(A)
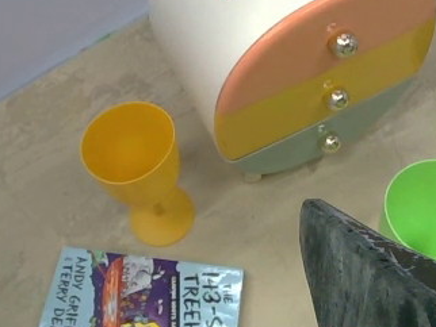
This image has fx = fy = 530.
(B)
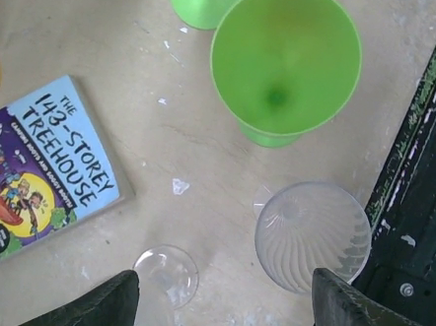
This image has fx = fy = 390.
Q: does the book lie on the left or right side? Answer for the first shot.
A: Left.
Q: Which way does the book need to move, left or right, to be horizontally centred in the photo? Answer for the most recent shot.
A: Right.
